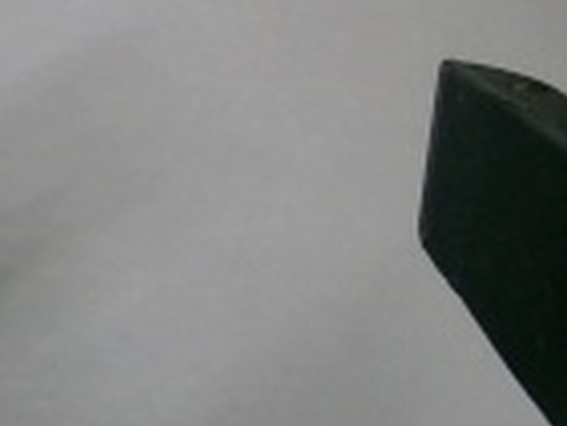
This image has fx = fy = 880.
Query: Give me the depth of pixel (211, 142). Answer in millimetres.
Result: about 167 mm
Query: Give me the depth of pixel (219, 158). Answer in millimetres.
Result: about 167 mm
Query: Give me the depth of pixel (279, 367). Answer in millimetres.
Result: about 159 mm
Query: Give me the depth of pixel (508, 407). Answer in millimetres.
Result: about 183 mm
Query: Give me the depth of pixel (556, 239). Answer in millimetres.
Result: about 88 mm
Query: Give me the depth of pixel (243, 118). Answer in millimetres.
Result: about 173 mm
